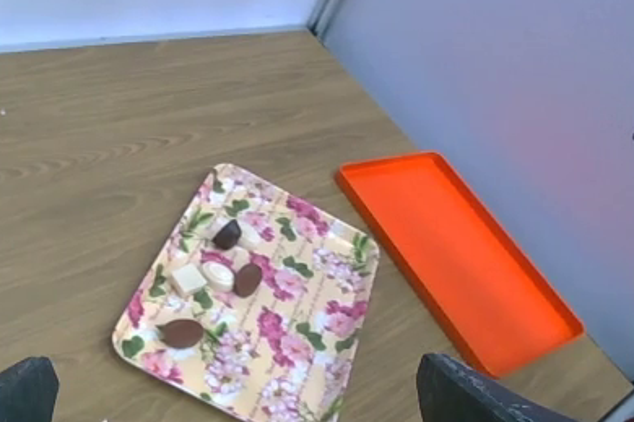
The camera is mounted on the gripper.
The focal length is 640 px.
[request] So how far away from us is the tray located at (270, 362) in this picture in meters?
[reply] 0.601
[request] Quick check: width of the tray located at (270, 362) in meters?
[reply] 0.216
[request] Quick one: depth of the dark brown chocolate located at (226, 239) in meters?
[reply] 0.660
